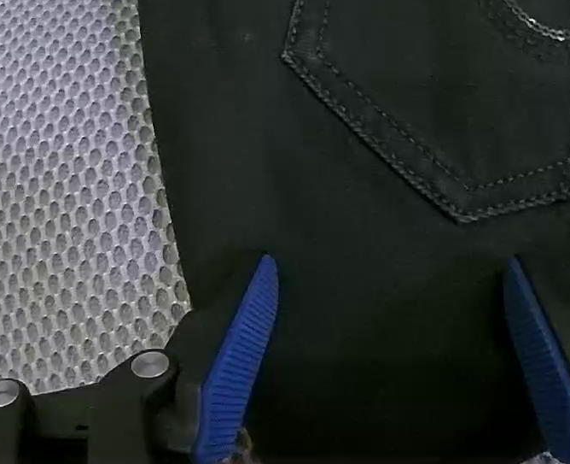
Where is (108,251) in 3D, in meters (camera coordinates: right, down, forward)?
(-0.052, 0.007, 0.149)

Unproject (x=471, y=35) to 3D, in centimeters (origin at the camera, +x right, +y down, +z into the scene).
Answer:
(4.8, -5.1, 12.5)

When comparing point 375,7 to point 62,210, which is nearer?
point 375,7

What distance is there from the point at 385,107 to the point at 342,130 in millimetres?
12

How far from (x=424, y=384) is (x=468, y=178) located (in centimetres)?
5.1

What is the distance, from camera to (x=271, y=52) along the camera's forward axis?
13.1 cm

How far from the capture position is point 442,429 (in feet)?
0.37

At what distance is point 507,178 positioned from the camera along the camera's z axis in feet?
0.40

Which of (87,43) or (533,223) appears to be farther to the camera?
(87,43)

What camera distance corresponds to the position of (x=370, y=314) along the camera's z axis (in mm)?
120

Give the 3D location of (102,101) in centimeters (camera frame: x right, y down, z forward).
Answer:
(-6.0, -3.9, 16.0)

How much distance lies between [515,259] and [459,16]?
2.61 inches

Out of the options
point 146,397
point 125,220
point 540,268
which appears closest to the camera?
point 146,397

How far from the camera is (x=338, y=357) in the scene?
120 mm

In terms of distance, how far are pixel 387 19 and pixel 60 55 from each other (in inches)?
4.49

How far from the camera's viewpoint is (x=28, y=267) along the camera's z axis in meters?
0.15

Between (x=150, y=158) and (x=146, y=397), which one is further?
(x=150, y=158)

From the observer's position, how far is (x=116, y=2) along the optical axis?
0.17 meters

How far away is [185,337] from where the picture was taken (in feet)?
0.30

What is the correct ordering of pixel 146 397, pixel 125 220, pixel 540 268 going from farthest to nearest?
pixel 125 220, pixel 540 268, pixel 146 397

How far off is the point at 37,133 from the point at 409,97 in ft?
0.39

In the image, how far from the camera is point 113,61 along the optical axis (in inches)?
6.44

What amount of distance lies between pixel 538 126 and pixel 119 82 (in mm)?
128
